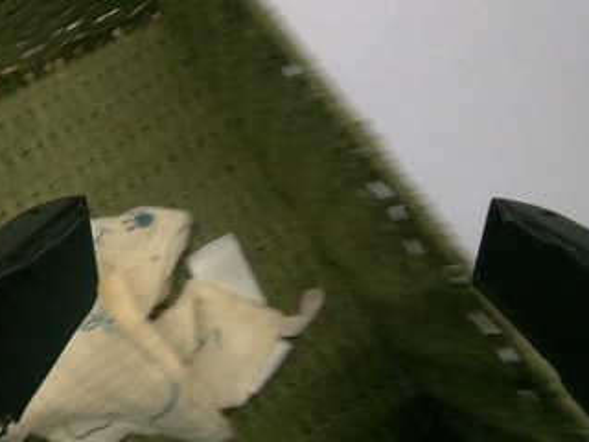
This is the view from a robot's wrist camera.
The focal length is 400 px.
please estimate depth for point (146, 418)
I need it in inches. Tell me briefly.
Roughly 7.2 inches.
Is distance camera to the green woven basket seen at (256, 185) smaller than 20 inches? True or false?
true
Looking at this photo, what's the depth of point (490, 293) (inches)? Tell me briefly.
Maybe 3.7 inches.
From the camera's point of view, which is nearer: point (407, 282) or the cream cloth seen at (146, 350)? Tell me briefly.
Point (407, 282), it seems.
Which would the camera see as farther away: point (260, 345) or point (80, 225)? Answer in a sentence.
It would be point (260, 345).
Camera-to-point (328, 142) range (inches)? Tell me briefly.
Somewhere near 5.7 inches.
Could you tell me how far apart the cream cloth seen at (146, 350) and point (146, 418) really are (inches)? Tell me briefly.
Close to 1.3 inches.
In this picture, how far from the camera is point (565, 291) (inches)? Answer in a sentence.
I'd estimate 2.9 inches.
